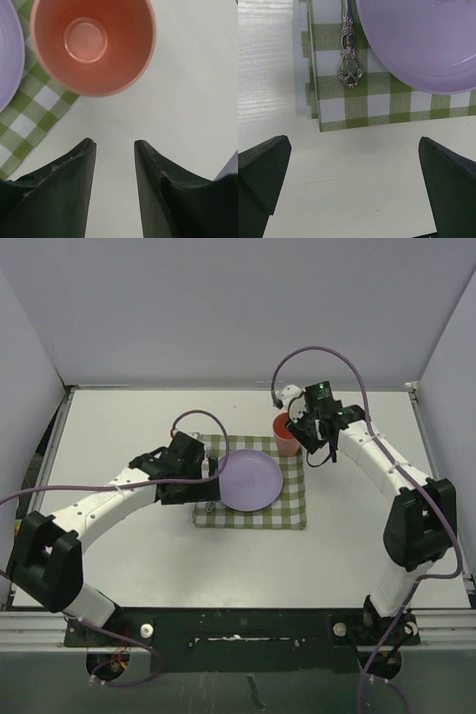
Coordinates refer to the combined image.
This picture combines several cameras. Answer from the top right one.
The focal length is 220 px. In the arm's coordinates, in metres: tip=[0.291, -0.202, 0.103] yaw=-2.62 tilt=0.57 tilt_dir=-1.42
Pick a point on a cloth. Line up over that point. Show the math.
Cloth: pixel (346, 107)
Going straight down, the gripper lands at: (337, 100)
Gap right in the picture: about 0.009 m
Gap up in the picture: about -0.008 m
Picture right, in the arm's axes = (cos(yaw), sin(yaw)) = (cos(-2.62), sin(-2.62)) = (-0.867, -0.498)
Picture up, in the arm's axes = (-sin(yaw), cos(yaw)) = (0.498, -0.867)
Move = gap right * picture right + gap up * picture up = 0.009 * (-0.867, -0.498) + (-0.008) * (0.498, -0.867) = (-0.012, 0.002) m
Target = tip + move = (0.291, -0.202) + (-0.012, 0.002) = (0.279, -0.200) m
Distance to move = sqrt((-0.012)^2 + 0.002^2) = 0.012 m
Lined up before the move (within 0.02 m)? 0.012 < 0.02, so yes
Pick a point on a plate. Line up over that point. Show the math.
Plate: pixel (443, 33)
Going straight down, the gripper lands at: (337, 100)
Gap right in the picture: about 0.108 m
Gap up in the picture: about 0.066 m
Picture right, in the arm's axes = (cos(yaw), sin(yaw)) = (cos(-2.62), sin(-2.62)) = (-0.867, -0.498)
Picture up, in the arm's axes = (-sin(yaw), cos(yaw)) = (0.498, -0.867)
Move = gap right * picture right + gap up * picture up = 0.108 * (-0.867, -0.498) + 0.066 * (0.498, -0.867) = (-0.061, -0.111) m
Target = tip + move = (0.291, -0.202) + (-0.061, -0.111) = (0.230, -0.313) m
Distance to move = sqrt((-0.061)^2 + (-0.111)^2) = 0.127 m
Lined up before the move (within 0.02 m)? 0.127 >= 0.02, so no
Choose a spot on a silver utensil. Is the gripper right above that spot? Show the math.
Silver utensil: pixel (346, 39)
Going straight down, the gripper lands at: (337, 100)
Gap right in the picture: about 0.011 m
Gap up in the picture: about 0.061 m
Picture right, in the arm's axes = (cos(yaw), sin(yaw)) = (cos(-2.62), sin(-2.62)) = (-0.867, -0.498)
Picture up, in the arm's axes = (-sin(yaw), cos(yaw)) = (0.498, -0.867)
Move = gap right * picture right + gap up * picture up = 0.011 * (-0.867, -0.498) + 0.061 * (0.498, -0.867) = (0.021, -0.058) m
Target = tip + move = (0.291, -0.202) + (0.021, -0.058) = (0.312, -0.260) m
Distance to move = sqrt(0.021^2 + (-0.058)^2) = 0.062 m
Lined up (within 0.02 m)? 0.062 >= 0.02, so no
